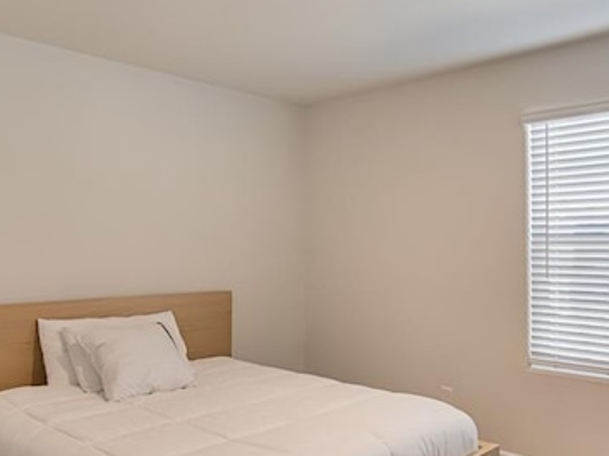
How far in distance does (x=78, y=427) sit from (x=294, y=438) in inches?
35.4

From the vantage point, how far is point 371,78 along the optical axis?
393cm

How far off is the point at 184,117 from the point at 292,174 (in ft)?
3.25

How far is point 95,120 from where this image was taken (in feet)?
12.1

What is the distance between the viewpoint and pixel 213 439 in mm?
2284

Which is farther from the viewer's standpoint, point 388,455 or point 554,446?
point 554,446

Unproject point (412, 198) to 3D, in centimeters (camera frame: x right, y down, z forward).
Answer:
(73, -20, 397)

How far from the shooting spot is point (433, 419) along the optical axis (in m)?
2.48

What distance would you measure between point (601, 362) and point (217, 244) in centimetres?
256

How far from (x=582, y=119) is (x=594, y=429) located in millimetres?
1683

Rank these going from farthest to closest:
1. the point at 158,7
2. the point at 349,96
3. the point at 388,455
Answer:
the point at 349,96
the point at 158,7
the point at 388,455

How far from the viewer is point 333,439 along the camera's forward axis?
2.21 meters

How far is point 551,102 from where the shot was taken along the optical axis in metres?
3.25

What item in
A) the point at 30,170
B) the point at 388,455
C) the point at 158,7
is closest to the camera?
the point at 388,455

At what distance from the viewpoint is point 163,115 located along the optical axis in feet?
13.0

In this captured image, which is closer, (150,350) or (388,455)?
(388,455)

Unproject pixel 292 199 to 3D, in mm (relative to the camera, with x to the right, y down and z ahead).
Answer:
(-80, -214, 4699)

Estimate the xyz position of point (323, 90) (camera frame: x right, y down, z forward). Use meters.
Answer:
(0.15, -0.97, 4.28)

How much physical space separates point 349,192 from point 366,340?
43.0 inches

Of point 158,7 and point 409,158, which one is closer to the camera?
point 158,7

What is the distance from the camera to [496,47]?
3.26 m

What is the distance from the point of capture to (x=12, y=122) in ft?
11.1

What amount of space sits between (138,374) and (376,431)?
51.6 inches
